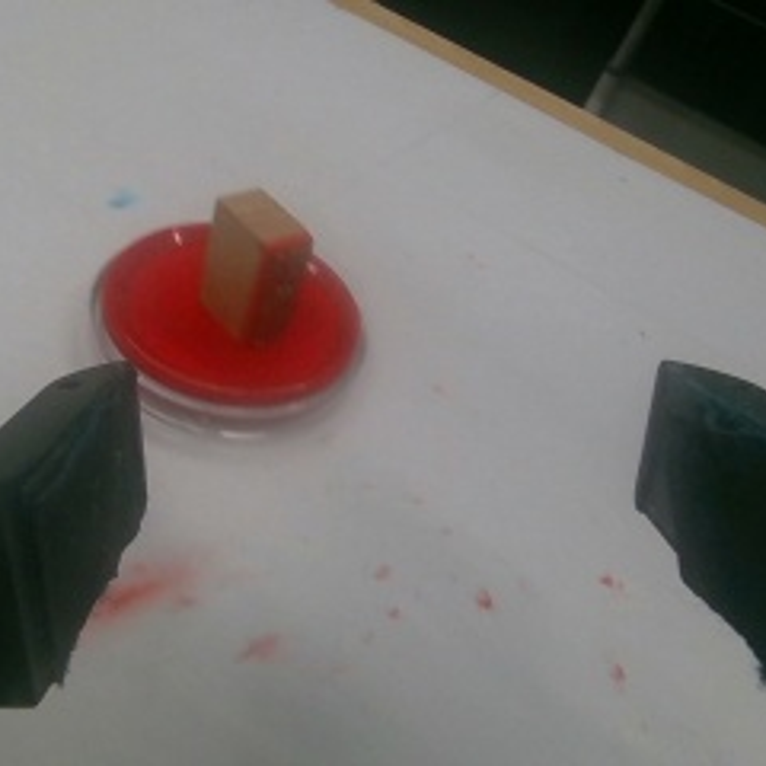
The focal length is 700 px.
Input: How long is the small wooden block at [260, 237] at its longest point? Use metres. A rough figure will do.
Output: roughly 0.04 m
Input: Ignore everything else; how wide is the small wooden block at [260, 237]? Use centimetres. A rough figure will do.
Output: roughly 3 cm
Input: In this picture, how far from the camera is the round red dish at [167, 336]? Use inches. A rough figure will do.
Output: roughly 7 in
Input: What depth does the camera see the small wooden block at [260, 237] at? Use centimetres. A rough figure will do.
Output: roughly 17 cm
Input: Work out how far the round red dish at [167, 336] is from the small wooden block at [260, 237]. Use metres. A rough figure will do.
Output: roughly 0.04 m
